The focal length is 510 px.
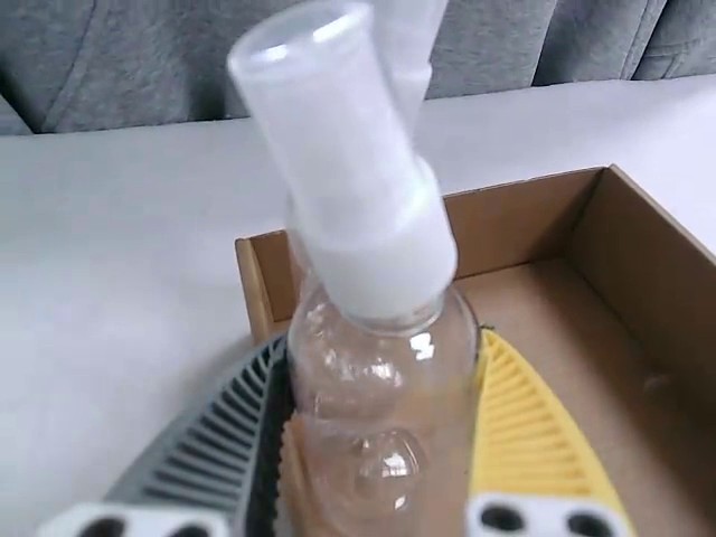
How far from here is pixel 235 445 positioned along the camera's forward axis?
9.2 centimetres

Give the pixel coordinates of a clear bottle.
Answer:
(374, 448)

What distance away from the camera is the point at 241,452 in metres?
0.091
